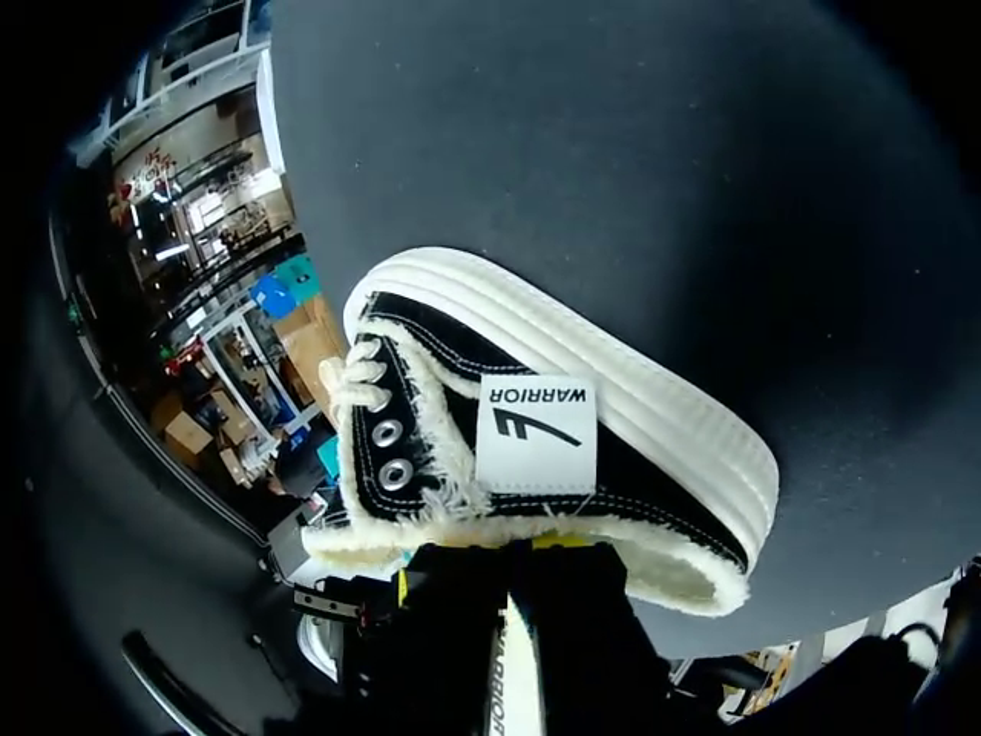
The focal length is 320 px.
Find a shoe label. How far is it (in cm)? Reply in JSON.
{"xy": [537, 420], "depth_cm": 9.4}
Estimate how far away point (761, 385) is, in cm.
8.0
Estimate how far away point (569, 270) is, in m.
0.11
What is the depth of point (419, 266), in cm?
14.5
